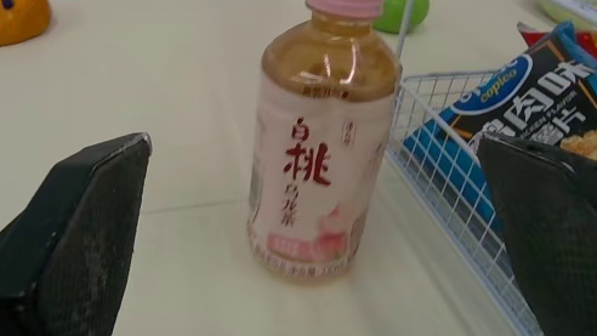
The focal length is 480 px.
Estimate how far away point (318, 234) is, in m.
0.23
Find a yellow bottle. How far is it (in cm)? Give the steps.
Location: (330, 74)
Edges: (258, 106), (389, 129)
Span in the image = sqrt((389 - 258)^2 + (129 - 106)^2) = 133 px
Real span ≈ 5.7 cm
Distance = focal length * real span / span in the image = 480 * 5.7 / 133 = 20.6 cm
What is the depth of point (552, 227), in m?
0.07
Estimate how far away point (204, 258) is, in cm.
25.6
